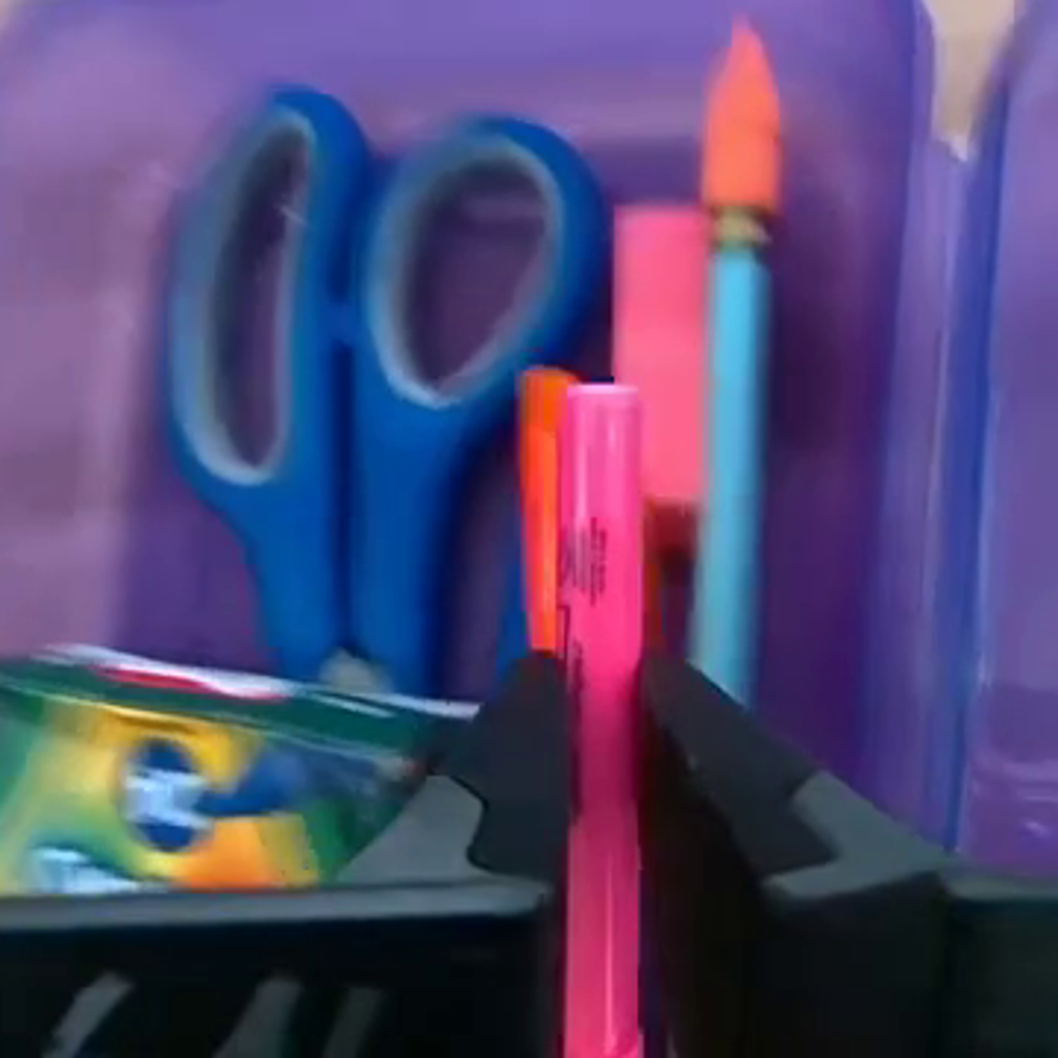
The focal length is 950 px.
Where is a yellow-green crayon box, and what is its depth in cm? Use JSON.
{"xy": [174, 777], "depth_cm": 14.2}
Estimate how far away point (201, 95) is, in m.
0.177
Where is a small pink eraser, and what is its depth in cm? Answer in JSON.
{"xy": [662, 230], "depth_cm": 14.4}
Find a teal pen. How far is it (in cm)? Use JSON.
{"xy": [742, 113], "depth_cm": 13.9}
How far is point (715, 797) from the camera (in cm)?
6.9
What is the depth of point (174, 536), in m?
0.172
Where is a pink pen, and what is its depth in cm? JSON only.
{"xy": [603, 562], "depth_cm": 9.9}
